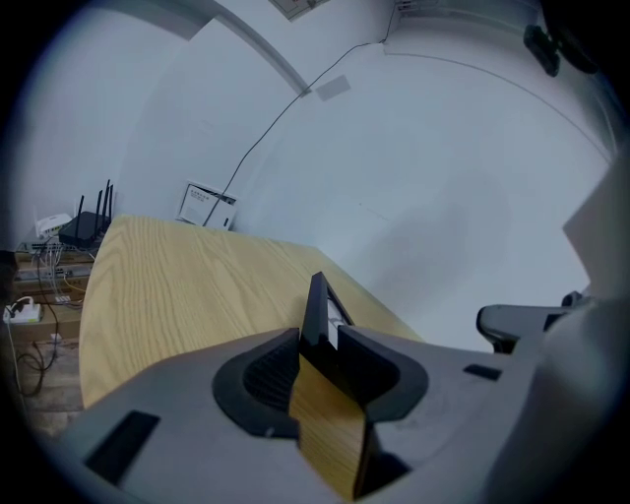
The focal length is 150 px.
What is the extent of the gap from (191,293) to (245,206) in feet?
2.761

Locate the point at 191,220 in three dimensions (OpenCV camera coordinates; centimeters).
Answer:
(-67.0, -16.7, 64.3)

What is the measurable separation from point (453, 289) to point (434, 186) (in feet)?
1.156

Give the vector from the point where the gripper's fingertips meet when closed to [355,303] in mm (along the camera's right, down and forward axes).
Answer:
(92, 83, 255)

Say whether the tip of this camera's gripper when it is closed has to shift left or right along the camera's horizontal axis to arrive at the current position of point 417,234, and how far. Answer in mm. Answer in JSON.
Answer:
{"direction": "right", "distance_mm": 329}

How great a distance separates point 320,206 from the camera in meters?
0.625

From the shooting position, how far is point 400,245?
18.46 inches

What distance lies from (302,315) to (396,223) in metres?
0.441

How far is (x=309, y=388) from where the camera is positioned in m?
0.119

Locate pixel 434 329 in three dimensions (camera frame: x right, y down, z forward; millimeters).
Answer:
(393, 262, 387)

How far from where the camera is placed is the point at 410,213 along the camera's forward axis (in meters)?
0.453

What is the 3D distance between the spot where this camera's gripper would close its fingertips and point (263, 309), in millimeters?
109

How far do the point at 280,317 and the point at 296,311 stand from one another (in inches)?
1.41

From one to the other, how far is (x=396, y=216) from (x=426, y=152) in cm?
28.7

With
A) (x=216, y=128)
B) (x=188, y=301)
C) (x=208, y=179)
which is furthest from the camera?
(x=208, y=179)

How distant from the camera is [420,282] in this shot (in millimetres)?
427

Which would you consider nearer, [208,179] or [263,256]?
[263,256]

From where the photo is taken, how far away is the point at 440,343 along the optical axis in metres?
0.369

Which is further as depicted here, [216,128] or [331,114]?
[331,114]

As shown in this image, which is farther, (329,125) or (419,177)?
(329,125)

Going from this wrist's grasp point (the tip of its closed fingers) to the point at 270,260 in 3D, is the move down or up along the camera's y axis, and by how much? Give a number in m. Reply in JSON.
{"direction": "up", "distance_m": 0.034}

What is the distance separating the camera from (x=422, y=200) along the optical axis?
0.433 m

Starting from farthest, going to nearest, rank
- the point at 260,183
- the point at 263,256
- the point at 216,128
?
the point at 260,183 → the point at 216,128 → the point at 263,256

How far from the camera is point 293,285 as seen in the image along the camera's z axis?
0.904ft

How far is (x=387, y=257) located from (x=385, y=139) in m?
0.486

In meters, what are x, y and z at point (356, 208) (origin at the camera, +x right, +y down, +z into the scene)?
(0.152, -0.166, 0.548)

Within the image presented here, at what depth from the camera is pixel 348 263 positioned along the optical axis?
1.829 feet
